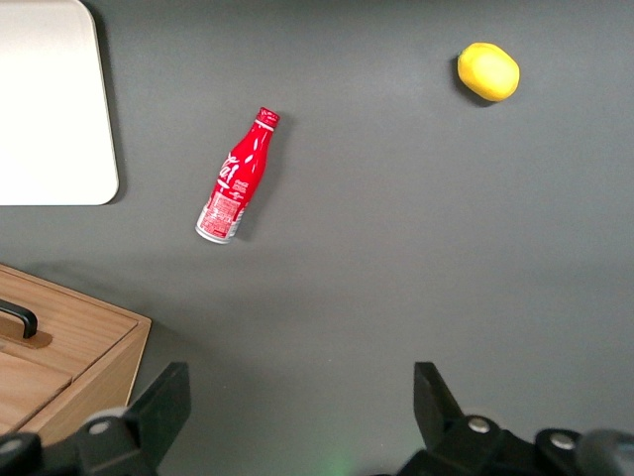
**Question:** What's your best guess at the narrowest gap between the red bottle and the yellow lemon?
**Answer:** 9 inches

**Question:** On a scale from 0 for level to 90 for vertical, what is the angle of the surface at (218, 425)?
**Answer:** 0°

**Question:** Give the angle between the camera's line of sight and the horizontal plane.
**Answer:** 76°

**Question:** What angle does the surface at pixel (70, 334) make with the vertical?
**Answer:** 0°

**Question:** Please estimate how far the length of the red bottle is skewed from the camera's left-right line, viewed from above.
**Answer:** 61°

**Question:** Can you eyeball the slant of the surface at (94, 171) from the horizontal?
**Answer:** 1°

